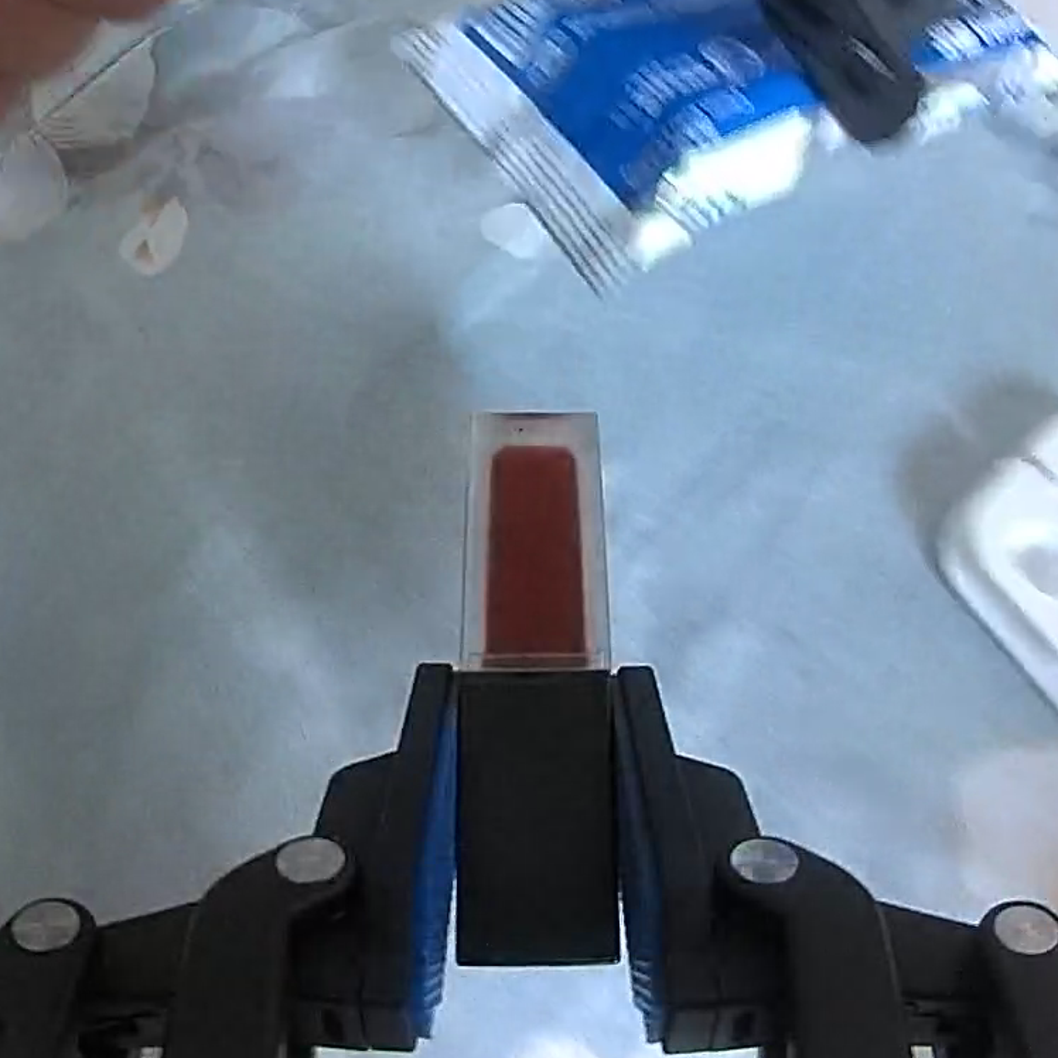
> Where in the image do you see a lip-gloss tube, and how far from the camera (in centimeters)?
[533, 553], 11.8 centimeters
